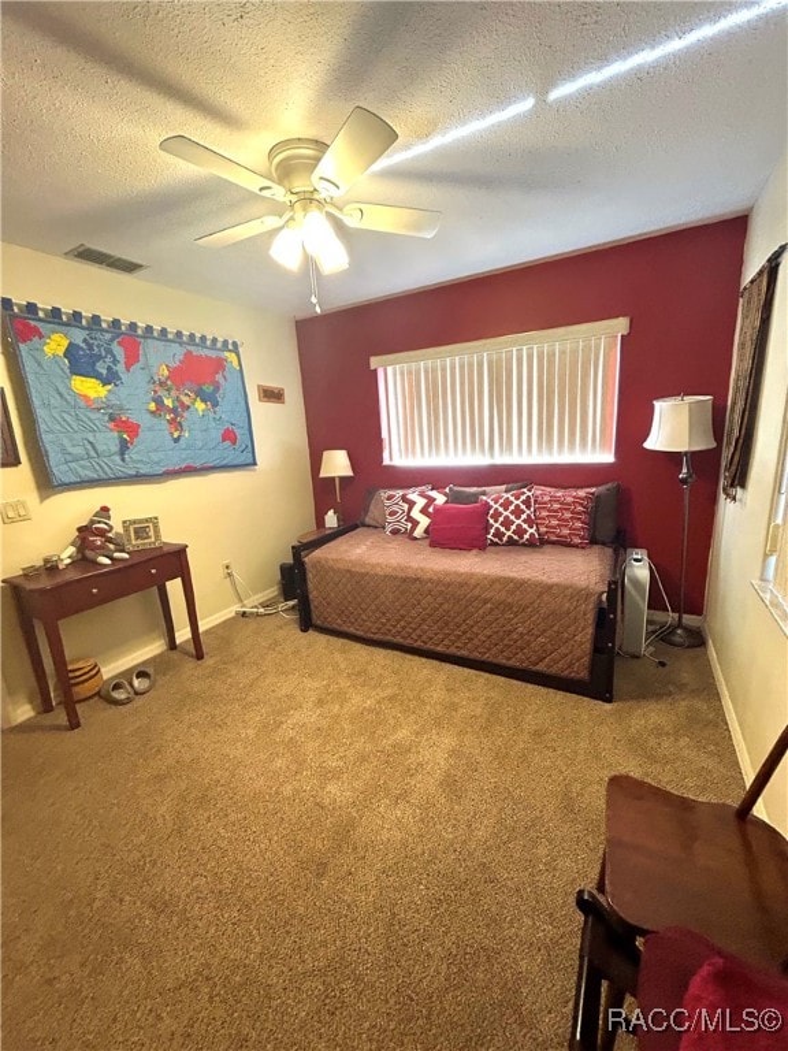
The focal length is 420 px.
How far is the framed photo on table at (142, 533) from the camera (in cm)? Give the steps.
Edges: (122, 536), (160, 530)
Real size: about 24.0 cm
Size in pixels = sqrt((160 - 122)^2 + (536 - 530)^2) = 38 px
Distance from the camera = focal length * real size / size in pixels = 420 * 24.0 / 38 = 265.3 cm
